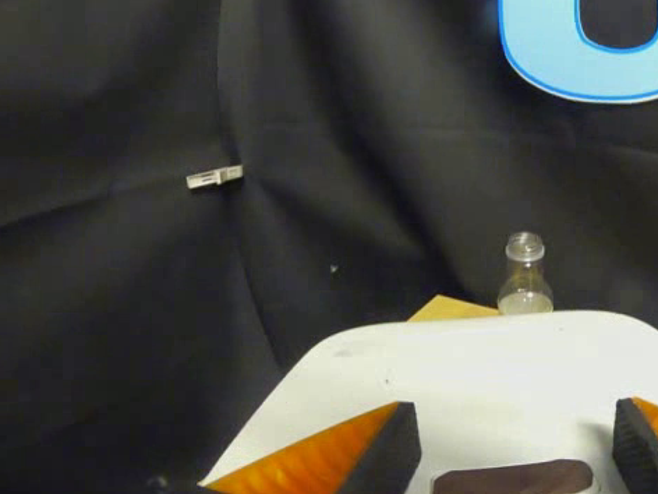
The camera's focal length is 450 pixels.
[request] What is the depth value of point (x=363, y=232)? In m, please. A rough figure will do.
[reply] 0.78
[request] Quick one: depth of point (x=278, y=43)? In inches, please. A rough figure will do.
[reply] 29
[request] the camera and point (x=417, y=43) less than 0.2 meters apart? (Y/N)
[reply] N.
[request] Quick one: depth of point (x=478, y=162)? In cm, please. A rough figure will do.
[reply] 58
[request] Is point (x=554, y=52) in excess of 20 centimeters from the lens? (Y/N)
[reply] Y.
